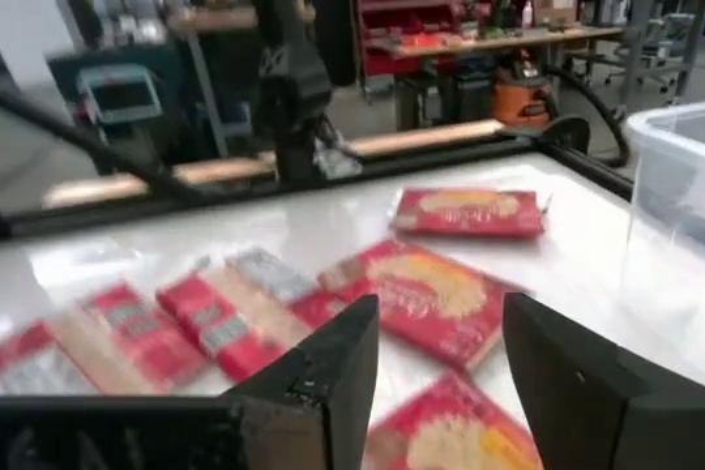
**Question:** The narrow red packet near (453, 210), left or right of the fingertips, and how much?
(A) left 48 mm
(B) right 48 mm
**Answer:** B

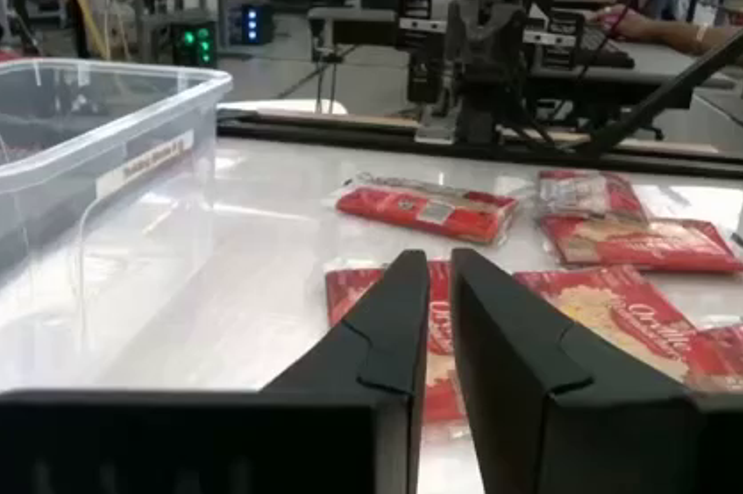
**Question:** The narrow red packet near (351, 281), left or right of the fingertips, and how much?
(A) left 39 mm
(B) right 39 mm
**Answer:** A

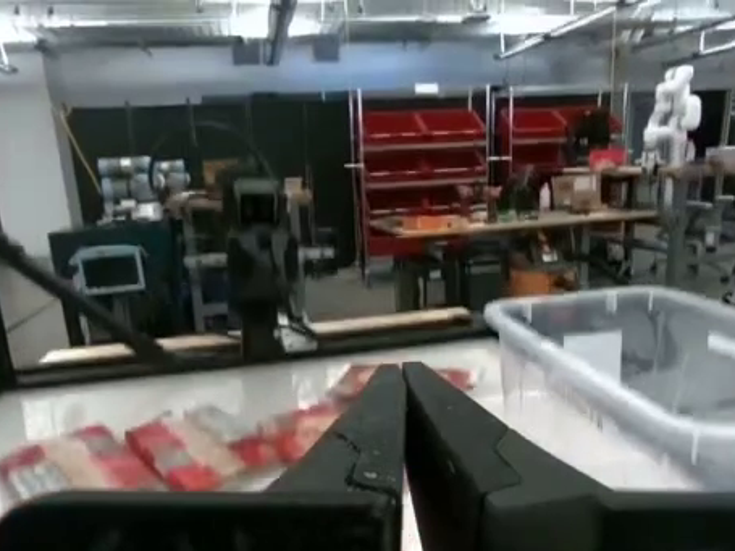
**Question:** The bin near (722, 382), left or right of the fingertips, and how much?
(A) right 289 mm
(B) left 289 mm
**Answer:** A

